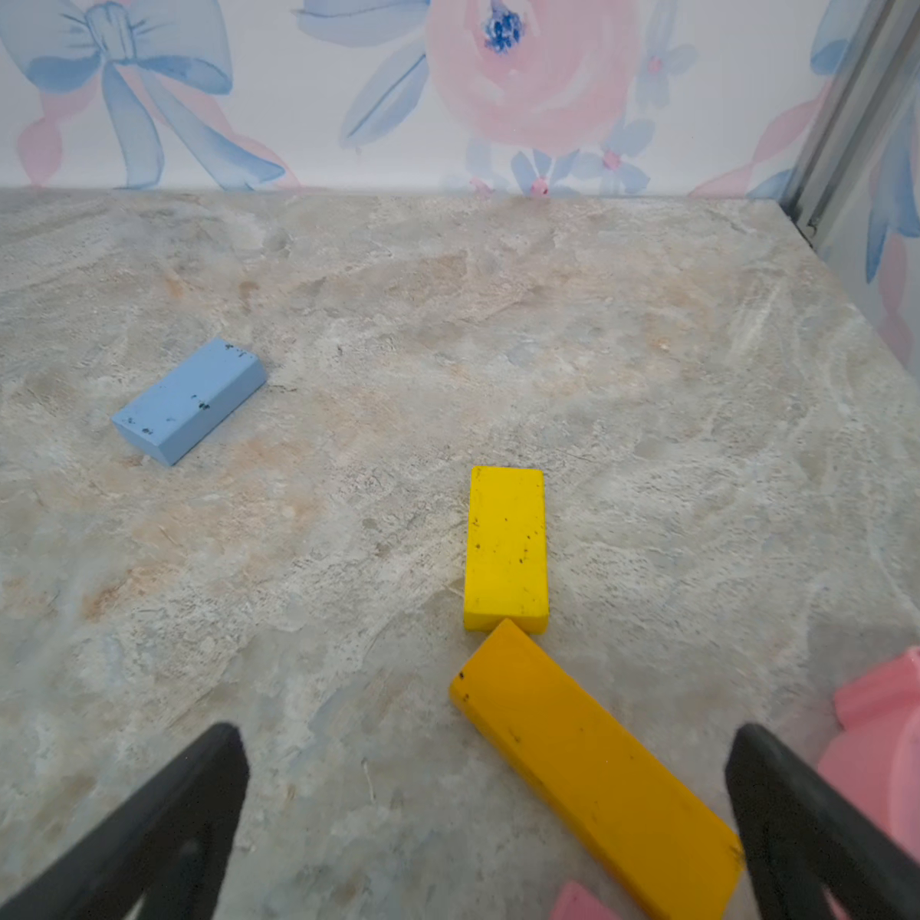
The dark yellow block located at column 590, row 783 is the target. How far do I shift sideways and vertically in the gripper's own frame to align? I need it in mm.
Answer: 29 to the right and 62 down
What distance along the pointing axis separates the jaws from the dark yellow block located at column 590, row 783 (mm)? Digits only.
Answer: 35
